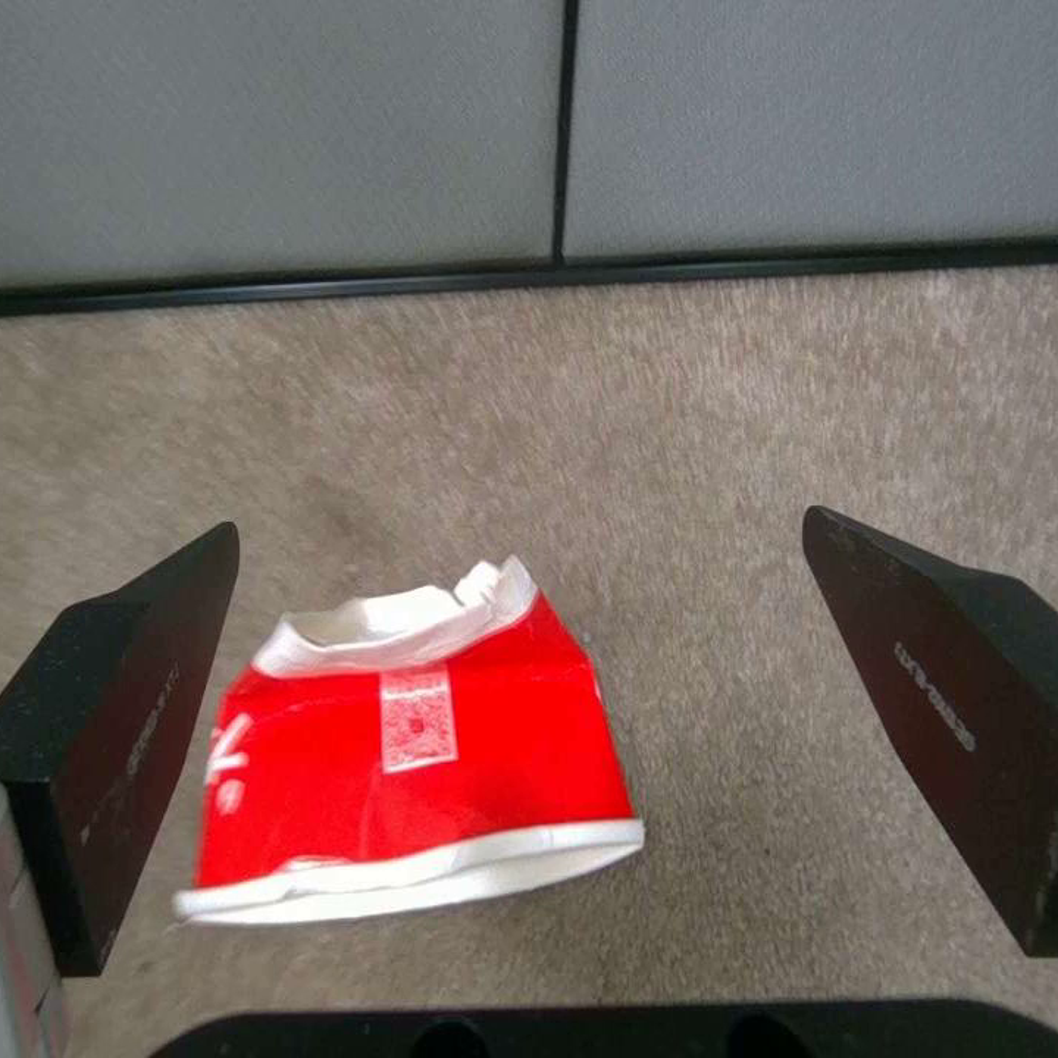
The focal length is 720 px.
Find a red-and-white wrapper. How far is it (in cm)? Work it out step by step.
Position in the image: (415, 754)
Edges: (204, 805), (599, 701)
Size in the image = √((599 − 204)² + (805 − 701)²) = 408 px
Actual size ≈ 15.5 cm
Depth = focal length × actual size ÷ size in the image = 720 × 15.5 ÷ 408 = 27.4 cm
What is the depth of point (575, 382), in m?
0.40
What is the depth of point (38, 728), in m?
0.08
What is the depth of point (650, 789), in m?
0.29
